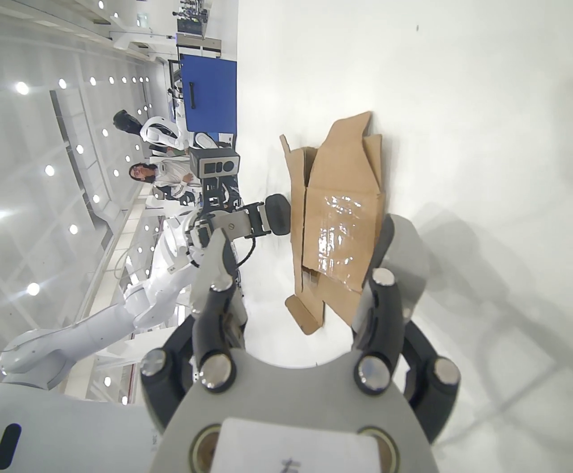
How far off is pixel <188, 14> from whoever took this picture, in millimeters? Depth: 4100 mm.
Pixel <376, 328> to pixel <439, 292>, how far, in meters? It's about 0.071 m.
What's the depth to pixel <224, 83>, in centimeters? Looks like 116.6 cm.
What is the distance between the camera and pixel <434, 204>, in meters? It's about 0.115 m away.
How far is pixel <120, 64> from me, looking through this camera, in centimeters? About 485.5 cm from the camera.
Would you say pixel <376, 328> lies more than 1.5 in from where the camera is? yes
